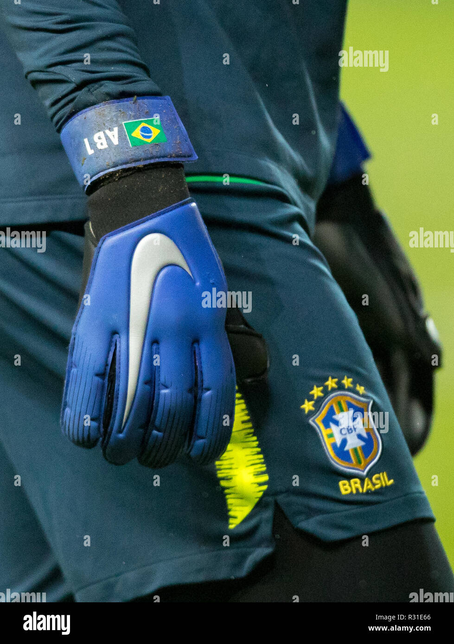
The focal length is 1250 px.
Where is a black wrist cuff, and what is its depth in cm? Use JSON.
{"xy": [134, 196], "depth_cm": 97.4}
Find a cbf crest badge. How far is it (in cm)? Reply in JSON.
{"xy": [348, 432], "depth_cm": 105.4}
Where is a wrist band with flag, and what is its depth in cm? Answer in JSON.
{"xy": [125, 137], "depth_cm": 97.4}
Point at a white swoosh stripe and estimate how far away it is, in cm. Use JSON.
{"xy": [141, 296], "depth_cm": 97.0}
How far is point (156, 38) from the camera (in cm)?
109.5
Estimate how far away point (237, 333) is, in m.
1.03
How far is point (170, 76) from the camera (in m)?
1.09
